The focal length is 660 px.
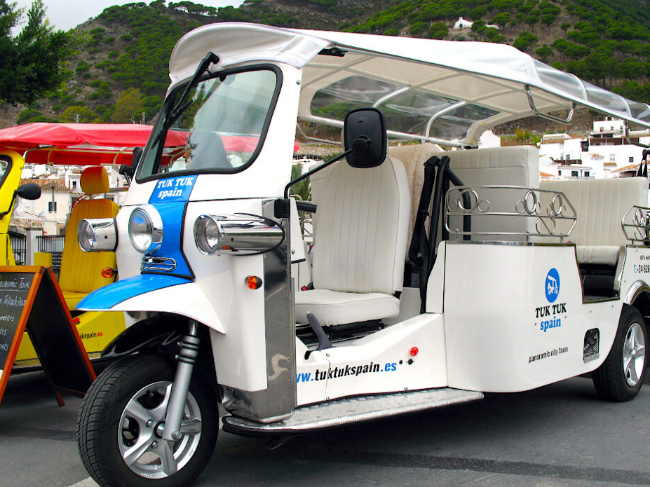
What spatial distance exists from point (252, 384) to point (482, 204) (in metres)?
2.63

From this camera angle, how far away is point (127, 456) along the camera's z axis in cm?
319

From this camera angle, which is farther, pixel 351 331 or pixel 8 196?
pixel 8 196

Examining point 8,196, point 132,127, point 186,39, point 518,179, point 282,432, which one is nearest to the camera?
point 282,432

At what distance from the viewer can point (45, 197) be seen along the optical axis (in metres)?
48.9

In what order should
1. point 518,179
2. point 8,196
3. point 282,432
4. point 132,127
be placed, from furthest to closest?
point 132,127 > point 8,196 > point 518,179 > point 282,432

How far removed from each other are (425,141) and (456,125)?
0.36 meters

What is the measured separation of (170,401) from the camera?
3259 millimetres

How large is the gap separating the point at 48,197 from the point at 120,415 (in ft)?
163

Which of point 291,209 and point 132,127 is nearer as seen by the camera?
point 291,209

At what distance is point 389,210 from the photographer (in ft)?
15.5

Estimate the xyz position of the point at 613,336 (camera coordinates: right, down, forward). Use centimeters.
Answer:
(238, 77, 539)

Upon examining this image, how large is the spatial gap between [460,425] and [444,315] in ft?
3.25

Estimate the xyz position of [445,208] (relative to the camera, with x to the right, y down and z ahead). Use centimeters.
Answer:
(89, -26, 482)

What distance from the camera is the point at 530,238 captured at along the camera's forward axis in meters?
5.21

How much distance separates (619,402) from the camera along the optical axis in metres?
5.54

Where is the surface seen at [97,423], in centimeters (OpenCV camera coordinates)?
(-107, 85, 310)

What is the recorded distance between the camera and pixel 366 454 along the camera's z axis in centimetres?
415

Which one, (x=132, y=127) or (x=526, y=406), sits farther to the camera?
(x=132, y=127)

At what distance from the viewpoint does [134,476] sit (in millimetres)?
3185

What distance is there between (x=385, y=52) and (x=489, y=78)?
40.0 inches

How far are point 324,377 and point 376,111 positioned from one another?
151cm

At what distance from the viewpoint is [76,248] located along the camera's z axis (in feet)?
22.5
